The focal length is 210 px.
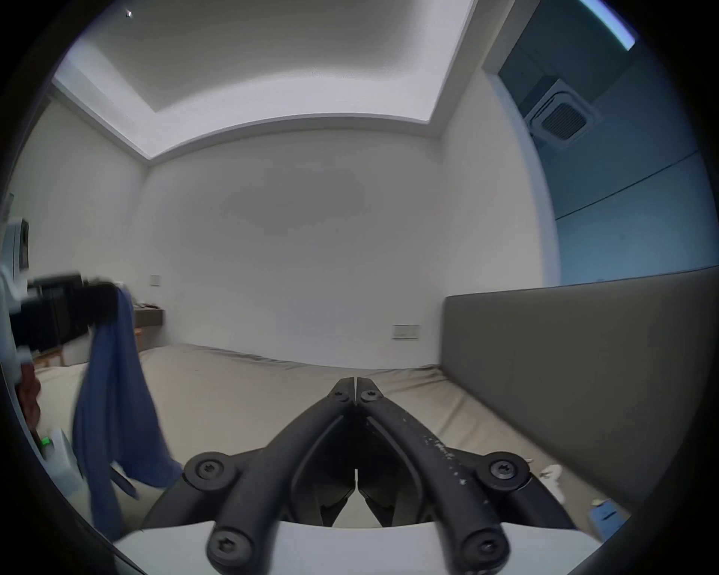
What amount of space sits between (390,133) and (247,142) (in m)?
1.287

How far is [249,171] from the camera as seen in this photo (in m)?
1.444

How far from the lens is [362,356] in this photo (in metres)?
1.367

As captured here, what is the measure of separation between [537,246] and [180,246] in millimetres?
2343

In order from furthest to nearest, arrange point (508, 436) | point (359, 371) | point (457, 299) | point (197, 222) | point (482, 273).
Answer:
1. point (197, 222)
2. point (359, 371)
3. point (457, 299)
4. point (482, 273)
5. point (508, 436)

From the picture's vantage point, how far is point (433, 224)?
143.4 centimetres

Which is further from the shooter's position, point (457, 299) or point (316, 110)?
point (316, 110)

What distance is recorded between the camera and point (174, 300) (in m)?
1.349

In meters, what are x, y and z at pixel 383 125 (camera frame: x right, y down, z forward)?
(0.197, -1.343, 1.413)

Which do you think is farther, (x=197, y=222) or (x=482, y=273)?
(x=197, y=222)

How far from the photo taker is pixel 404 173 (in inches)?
57.51

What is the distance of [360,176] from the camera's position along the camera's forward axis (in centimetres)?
145.2

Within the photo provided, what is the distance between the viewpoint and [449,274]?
1.401m

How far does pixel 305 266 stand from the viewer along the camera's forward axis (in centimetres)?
139.7

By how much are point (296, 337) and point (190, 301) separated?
963 mm

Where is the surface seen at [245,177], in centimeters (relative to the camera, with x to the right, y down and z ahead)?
(-94.7, -91.3, 143.9)

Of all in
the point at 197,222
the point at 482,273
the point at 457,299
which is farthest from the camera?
the point at 197,222

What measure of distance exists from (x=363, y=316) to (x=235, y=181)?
151.5 cm

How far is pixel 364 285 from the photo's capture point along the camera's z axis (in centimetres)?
139.7

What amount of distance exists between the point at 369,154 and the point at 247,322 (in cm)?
157.1

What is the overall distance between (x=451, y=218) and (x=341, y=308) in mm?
998

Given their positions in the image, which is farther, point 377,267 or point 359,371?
point 377,267

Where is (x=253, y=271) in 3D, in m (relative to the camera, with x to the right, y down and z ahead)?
(-0.751, -0.117, 1.386)
